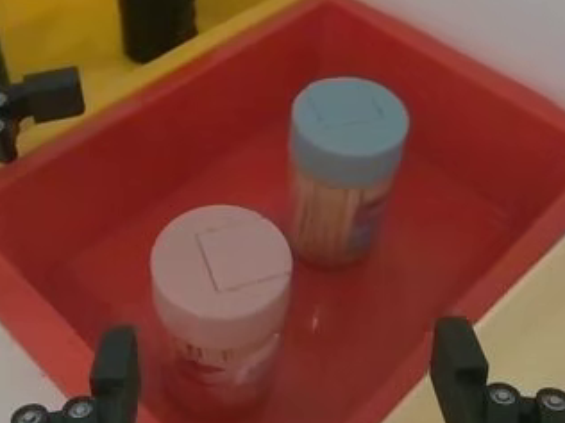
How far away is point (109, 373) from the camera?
0.153 meters

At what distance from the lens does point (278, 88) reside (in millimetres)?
388

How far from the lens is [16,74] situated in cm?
41.6

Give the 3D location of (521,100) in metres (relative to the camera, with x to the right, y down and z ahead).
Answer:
(0.114, -0.053, 0.339)

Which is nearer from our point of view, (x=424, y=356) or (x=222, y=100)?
(x=424, y=356)

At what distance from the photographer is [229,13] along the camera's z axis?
1.431 ft

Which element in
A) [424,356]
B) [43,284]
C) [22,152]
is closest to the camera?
[424,356]

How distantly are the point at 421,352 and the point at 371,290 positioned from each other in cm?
9.3

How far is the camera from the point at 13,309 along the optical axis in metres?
0.239

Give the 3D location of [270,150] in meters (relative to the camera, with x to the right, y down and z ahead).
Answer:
(-0.007, -0.034, 0.389)

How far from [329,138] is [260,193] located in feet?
0.301

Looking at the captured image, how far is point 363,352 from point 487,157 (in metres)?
0.123

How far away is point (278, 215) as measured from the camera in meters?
0.360

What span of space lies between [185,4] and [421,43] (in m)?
0.141

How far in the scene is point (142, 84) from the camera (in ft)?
1.054

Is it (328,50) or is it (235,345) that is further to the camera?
(328,50)

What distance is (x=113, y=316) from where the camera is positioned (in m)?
0.318

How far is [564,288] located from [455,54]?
0.429ft

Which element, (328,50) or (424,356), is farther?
(328,50)

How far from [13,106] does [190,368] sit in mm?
111

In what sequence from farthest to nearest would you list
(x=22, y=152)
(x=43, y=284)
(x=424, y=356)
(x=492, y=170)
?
(x=492, y=170) → (x=43, y=284) → (x=22, y=152) → (x=424, y=356)

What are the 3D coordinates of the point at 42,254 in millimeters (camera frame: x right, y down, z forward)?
(-109, 19, 315)

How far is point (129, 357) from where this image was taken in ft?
0.521
